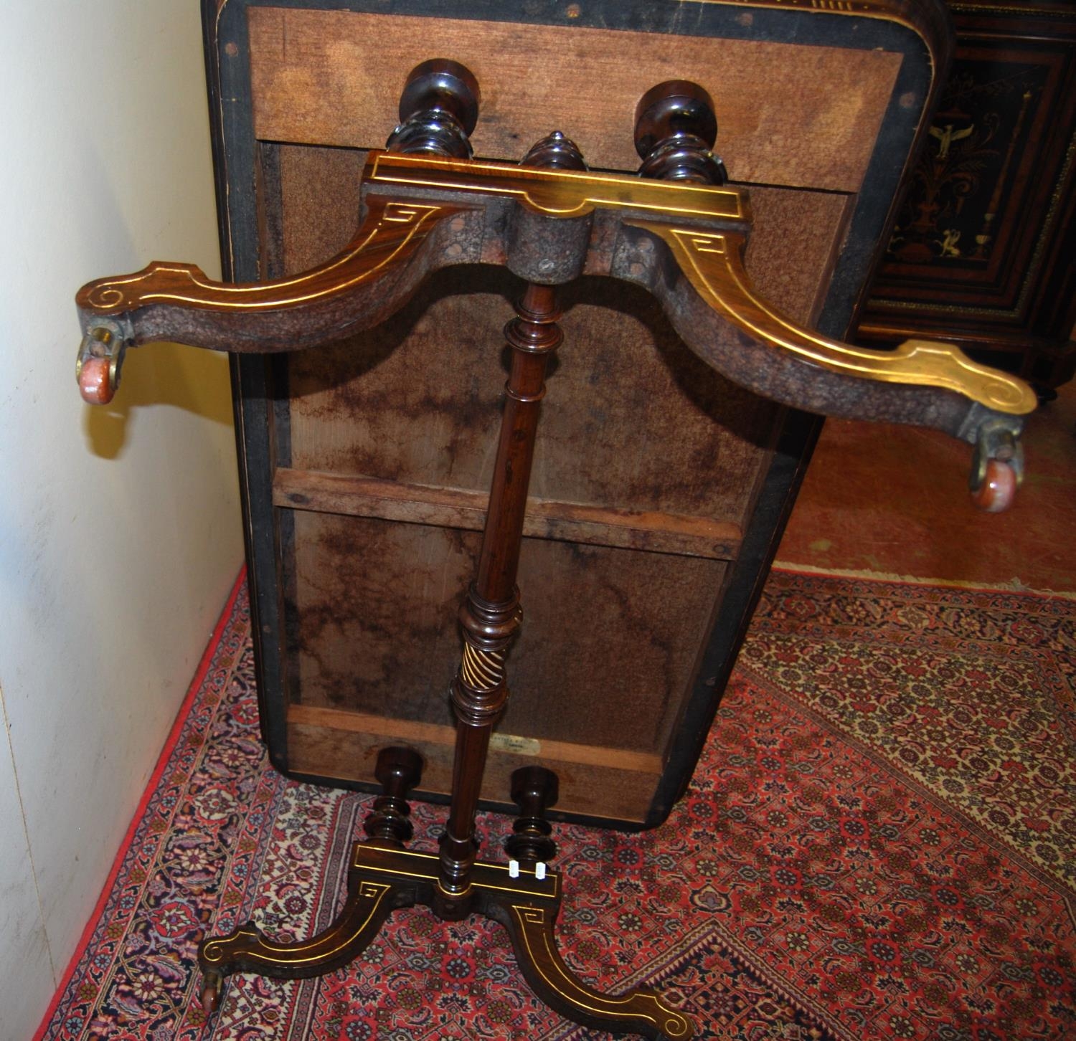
- Guess how far the curved table leg seen at (301, 952) is from the lens. [metres] Reply in plain English.
- 1.94 metres from the camera.
